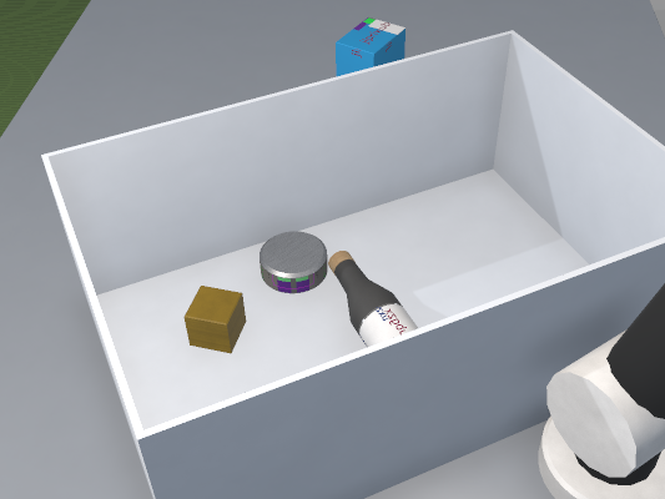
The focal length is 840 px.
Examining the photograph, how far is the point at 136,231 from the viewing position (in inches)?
39.69

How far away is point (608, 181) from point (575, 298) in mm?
263

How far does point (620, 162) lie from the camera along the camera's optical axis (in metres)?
0.947

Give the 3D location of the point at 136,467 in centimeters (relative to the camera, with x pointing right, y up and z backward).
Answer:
(-20.2, -22.5, -86.5)

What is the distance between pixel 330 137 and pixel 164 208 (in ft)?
0.732

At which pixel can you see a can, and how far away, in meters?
(293, 262), 1.029 meters

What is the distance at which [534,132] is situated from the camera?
3.568ft

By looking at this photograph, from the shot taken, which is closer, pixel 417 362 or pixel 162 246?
pixel 417 362

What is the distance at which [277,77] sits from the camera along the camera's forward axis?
1.417m

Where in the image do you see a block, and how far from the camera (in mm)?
(215, 318), 941 mm

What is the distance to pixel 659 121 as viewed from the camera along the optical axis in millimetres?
1297

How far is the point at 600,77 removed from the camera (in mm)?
1394

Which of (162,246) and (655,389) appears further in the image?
(162,246)

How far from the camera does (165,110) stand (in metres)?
1.352

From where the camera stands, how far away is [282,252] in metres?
1.043

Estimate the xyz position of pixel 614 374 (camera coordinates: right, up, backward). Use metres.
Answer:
(0.241, -0.107, -0.721)

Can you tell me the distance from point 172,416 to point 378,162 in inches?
16.82

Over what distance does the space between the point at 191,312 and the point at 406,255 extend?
297 millimetres
